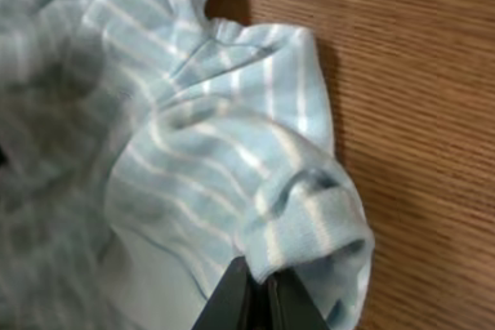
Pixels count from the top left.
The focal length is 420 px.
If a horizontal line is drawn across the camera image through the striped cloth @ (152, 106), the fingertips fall below it.
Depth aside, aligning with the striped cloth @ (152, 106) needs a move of 4.0 centimeters left and 1.6 centimeters up.
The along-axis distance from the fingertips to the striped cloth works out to 6.2 centimeters.
